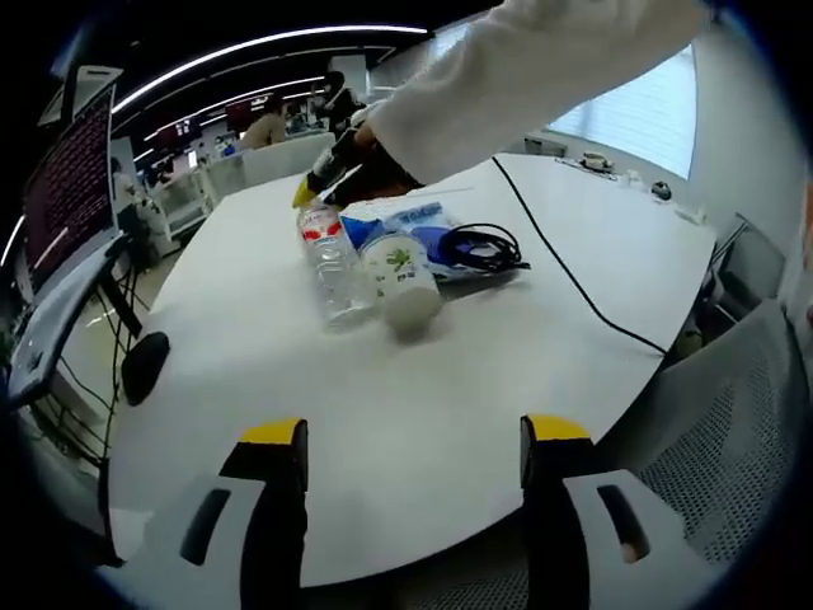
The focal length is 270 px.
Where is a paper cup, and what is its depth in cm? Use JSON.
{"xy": [396, 266], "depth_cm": 24.5}
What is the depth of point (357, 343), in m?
0.247
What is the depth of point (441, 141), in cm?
20.4
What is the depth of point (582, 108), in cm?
168.8
